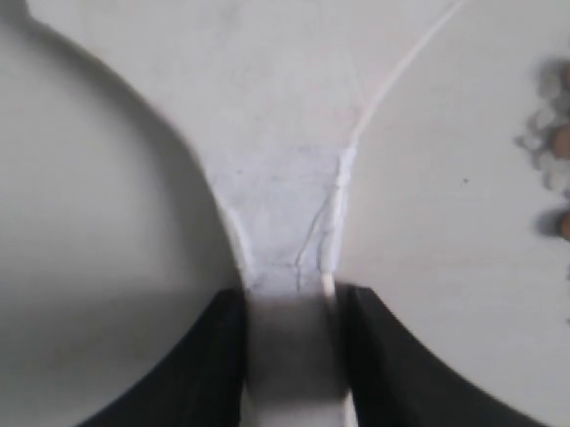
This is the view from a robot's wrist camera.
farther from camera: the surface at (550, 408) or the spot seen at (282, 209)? The surface at (550, 408)
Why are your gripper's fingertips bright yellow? They aren't yellow; they're black.
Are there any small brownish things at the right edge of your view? Yes, a few.
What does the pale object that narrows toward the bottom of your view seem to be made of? It could be plastic or a similar smooth material, but the blur makes it hard to be sure.
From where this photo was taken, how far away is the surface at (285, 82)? 102 mm
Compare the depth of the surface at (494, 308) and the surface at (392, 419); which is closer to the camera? The surface at (392, 419)
